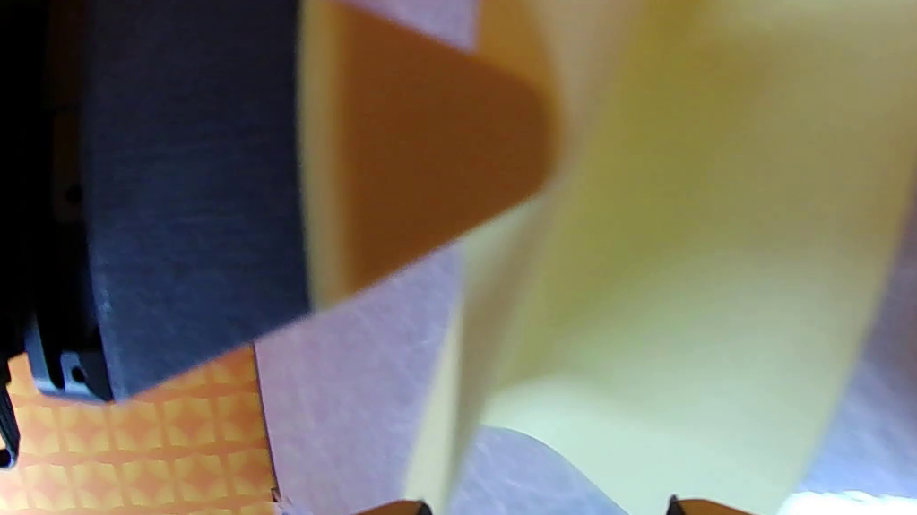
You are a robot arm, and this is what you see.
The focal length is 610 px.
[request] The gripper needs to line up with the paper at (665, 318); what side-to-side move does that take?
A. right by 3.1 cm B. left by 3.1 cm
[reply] A.
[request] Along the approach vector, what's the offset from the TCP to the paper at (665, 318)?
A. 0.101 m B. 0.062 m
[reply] B.
